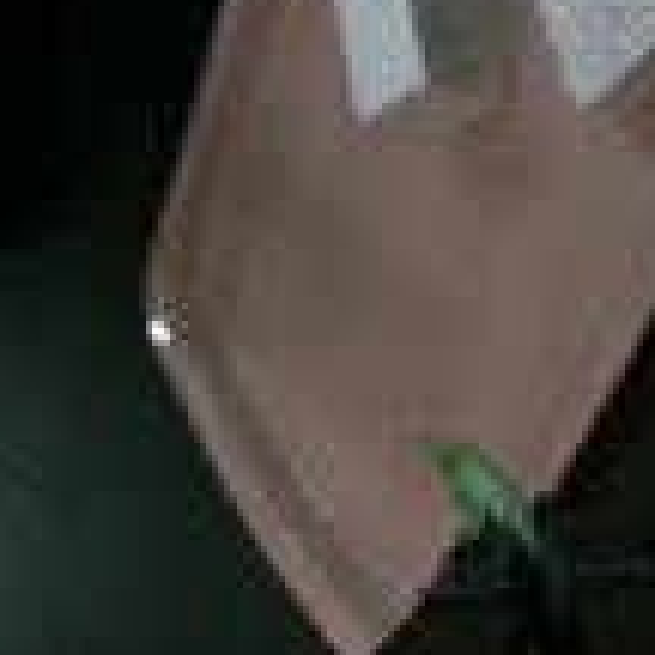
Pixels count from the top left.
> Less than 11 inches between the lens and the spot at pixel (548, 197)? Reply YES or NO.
YES
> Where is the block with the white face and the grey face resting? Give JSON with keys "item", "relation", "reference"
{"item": "block with a white face and a grey face", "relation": "on", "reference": "pinkish tray"}
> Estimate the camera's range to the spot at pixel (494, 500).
4.9 inches
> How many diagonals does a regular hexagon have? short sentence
A regular hexagon has nine diagonals.
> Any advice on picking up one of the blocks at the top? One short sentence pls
Grip it by two opposite sides and lift straight up so it doesn't scrape its surroundings.
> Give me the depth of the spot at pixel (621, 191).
8.5 inches
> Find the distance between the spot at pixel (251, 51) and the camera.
12.1 inches
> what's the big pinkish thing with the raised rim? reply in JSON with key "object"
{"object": "tray"}
